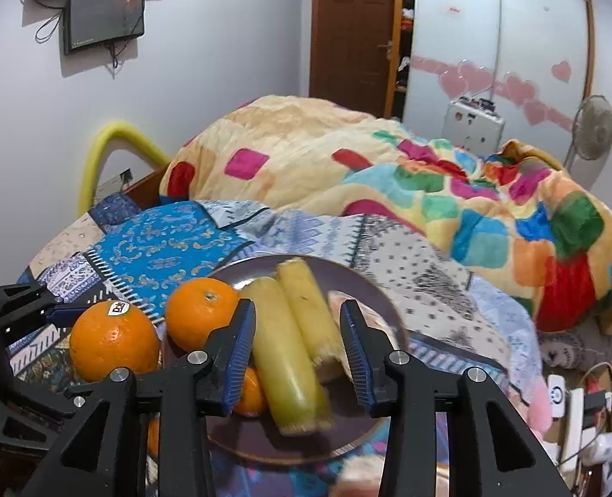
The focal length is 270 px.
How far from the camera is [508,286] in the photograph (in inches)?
13.73

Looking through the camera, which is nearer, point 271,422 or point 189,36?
point 271,422

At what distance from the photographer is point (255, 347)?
166mm

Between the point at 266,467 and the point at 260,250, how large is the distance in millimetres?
224

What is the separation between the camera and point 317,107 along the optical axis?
2.647 ft

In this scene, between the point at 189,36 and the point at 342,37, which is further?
the point at 342,37

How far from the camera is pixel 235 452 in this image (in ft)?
0.40

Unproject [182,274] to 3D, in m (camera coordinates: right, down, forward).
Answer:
(-0.134, 0.029, 0.265)

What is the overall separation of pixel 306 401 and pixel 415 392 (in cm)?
8.6

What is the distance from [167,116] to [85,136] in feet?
1.66

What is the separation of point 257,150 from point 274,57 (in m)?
1.90

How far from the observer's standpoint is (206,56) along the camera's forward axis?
4.053 feet

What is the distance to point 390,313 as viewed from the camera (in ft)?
0.71

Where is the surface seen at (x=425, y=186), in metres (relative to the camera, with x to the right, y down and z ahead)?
(0.263, -0.134, 0.529)

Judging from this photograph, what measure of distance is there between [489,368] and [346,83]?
8.670 ft

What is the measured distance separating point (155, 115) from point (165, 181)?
801mm

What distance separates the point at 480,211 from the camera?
1.467 ft

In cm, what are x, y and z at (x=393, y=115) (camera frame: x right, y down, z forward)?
(66.9, -99.8, 174.7)

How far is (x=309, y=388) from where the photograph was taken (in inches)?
5.38

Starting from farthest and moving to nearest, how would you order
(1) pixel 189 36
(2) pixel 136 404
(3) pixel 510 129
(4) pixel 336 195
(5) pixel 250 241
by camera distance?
(3) pixel 510 129
(1) pixel 189 36
(4) pixel 336 195
(5) pixel 250 241
(2) pixel 136 404

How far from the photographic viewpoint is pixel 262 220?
444mm

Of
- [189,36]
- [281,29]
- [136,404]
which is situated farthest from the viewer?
[281,29]
